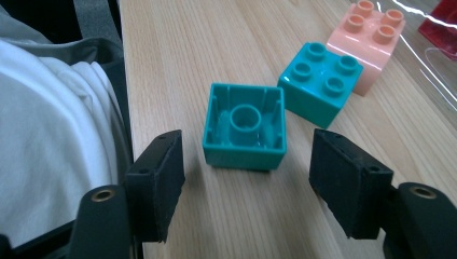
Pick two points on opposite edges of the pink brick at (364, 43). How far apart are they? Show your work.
True size ≈ 3.1 cm
Opposite edges: (338, 26), (388, 59)
Apparent size = sqrt((388 - 338)^2 + (59 - 26)^2) = 60 px
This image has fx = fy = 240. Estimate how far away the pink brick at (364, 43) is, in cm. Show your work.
Depth = focal length * true size / apparent size = 240 * 3.1 / 60 = 12.4 cm
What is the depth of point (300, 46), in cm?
14.8
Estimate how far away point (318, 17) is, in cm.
16.3
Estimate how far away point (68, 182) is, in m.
0.12
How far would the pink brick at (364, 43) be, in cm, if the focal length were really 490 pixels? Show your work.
Depth = focal length * true size / apparent size = 490 * 3.1 / 60 = 25.3 cm
